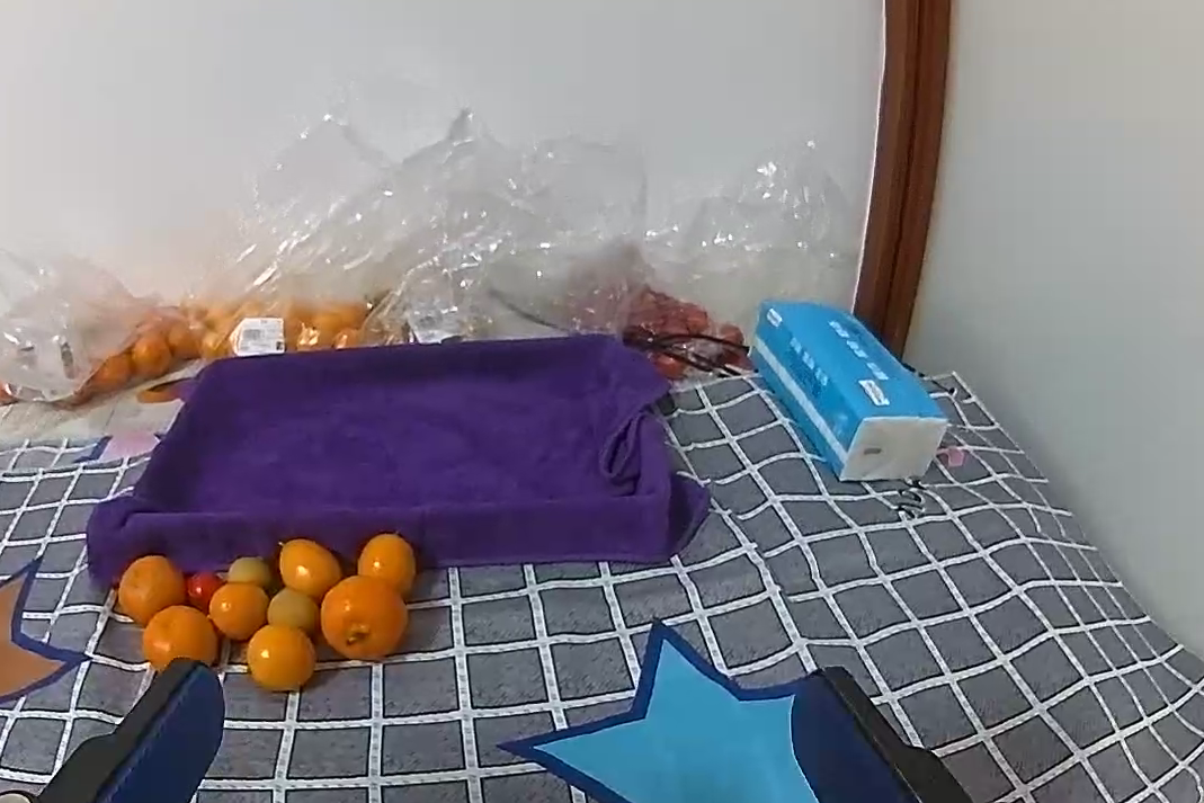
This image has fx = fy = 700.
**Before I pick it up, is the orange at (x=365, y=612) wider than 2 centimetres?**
Yes.

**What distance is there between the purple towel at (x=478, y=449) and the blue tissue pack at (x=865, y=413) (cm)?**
About 25.9 centimetres.

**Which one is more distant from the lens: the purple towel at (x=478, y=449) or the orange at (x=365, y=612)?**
The purple towel.

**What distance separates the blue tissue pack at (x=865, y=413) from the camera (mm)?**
About 399 millimetres.

